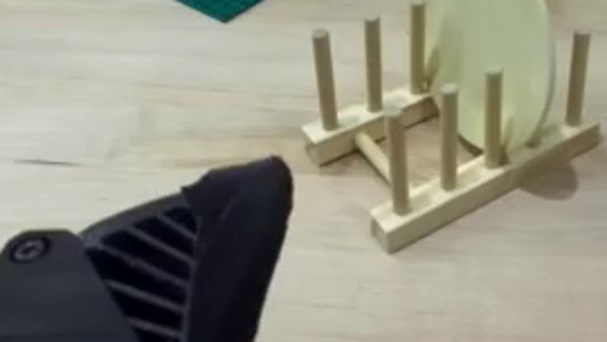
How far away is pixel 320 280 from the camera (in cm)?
36.6

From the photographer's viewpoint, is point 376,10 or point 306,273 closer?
point 306,273

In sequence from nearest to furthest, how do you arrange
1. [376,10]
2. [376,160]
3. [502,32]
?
[502,32] < [376,160] < [376,10]

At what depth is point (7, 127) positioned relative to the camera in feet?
1.54

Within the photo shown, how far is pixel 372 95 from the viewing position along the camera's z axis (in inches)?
16.24

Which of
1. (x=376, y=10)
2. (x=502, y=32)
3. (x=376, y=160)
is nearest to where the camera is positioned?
(x=502, y=32)

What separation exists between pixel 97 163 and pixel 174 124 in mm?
42

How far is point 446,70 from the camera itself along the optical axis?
40.8 cm

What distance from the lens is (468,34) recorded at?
378 millimetres

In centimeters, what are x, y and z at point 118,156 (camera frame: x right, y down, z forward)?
(-9.1, -0.8, 44.3)

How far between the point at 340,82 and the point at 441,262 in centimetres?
14.2

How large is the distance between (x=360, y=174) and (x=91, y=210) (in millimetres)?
127

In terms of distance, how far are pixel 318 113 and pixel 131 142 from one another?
95 millimetres

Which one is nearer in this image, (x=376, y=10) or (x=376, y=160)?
(x=376, y=160)

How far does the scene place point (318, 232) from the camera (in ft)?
1.27

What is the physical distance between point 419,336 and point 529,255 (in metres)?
0.06

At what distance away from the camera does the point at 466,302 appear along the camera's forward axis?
0.34m

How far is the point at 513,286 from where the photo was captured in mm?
347

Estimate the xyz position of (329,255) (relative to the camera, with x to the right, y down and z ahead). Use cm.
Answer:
(1.2, 3.7, 37.5)

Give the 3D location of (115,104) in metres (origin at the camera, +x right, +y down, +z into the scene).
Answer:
(-0.099, -0.037, 0.474)

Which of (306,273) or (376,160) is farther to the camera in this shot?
(376,160)

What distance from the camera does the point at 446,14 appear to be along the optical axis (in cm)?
39.2

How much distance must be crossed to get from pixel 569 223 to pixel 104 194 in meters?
0.22
